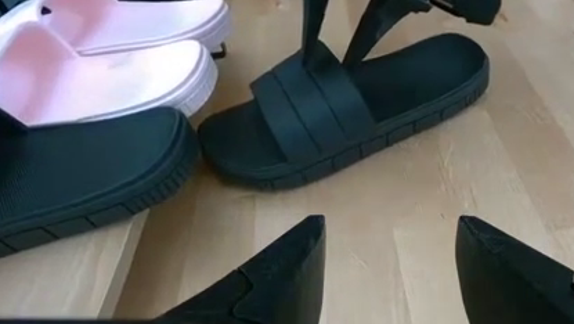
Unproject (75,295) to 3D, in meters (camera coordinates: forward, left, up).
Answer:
(0.261, 0.113, -0.072)

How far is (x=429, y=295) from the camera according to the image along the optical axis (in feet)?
0.83

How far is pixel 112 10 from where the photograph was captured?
17.77 inches

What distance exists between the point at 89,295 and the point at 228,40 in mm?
337

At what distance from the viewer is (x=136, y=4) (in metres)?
0.46

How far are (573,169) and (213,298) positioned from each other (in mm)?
305

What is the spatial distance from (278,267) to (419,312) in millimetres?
200

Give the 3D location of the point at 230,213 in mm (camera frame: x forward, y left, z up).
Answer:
(335, 40, -38)

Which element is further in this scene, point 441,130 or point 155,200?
point 441,130

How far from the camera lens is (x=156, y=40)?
1.262 ft

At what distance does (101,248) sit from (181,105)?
4.26 inches

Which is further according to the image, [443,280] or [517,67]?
[517,67]

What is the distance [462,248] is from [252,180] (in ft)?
0.81

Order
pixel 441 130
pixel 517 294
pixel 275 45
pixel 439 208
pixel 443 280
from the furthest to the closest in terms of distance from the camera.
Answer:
pixel 275 45 > pixel 441 130 > pixel 439 208 > pixel 443 280 > pixel 517 294

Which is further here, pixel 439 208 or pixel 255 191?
pixel 255 191

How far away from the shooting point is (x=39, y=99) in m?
0.36

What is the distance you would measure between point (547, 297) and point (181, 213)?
307mm

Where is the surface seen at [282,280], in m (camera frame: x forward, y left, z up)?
(0.072, 0.000, -0.019)

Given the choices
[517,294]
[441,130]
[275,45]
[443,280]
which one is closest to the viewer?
[517,294]

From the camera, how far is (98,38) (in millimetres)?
417

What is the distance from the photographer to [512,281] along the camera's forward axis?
0.232 feet

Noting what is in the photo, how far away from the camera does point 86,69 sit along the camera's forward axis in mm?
384

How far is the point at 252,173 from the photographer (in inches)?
12.93
